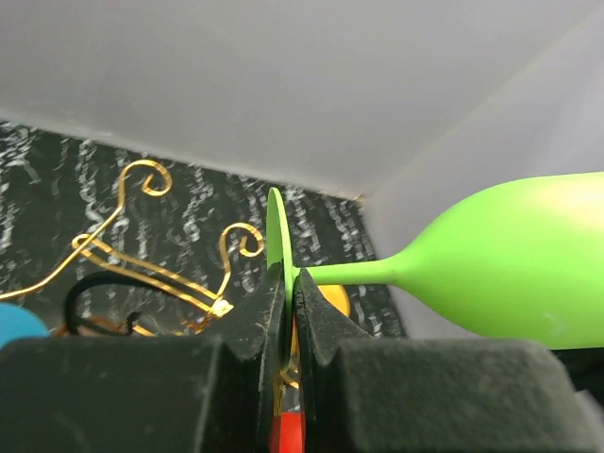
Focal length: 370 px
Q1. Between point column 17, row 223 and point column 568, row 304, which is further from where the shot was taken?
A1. Point column 17, row 223.

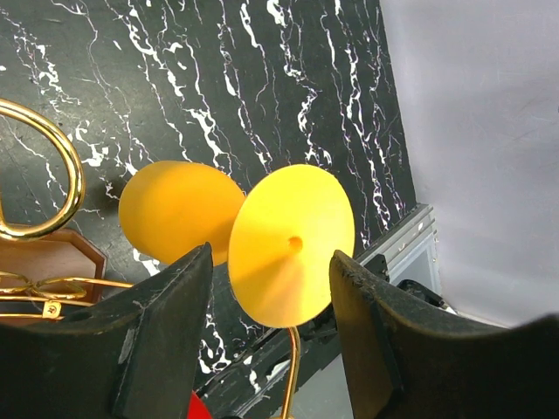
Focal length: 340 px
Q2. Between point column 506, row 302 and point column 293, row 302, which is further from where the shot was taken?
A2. Point column 506, row 302.

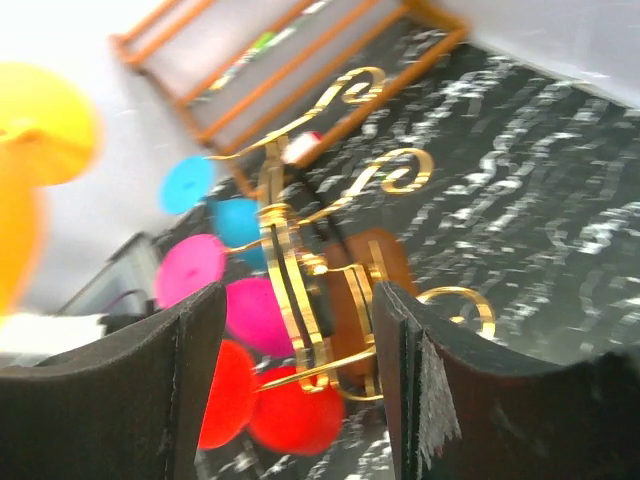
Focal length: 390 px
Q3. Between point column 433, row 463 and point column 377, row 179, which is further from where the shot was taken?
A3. Point column 377, row 179.

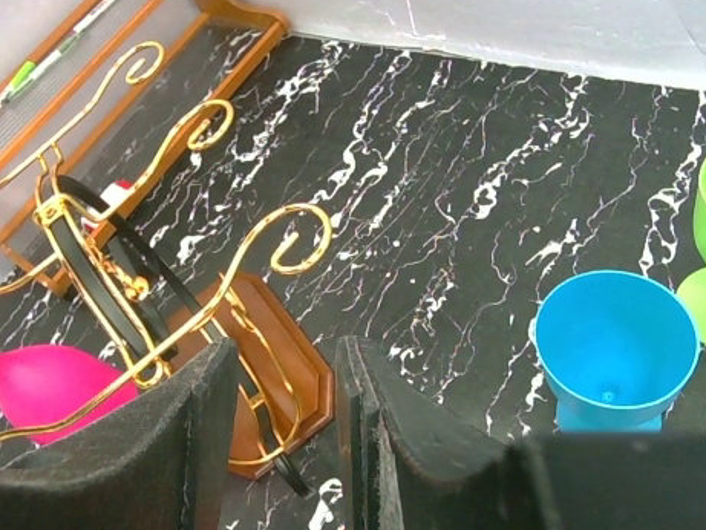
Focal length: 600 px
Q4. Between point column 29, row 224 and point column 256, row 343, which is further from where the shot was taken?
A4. Point column 29, row 224.

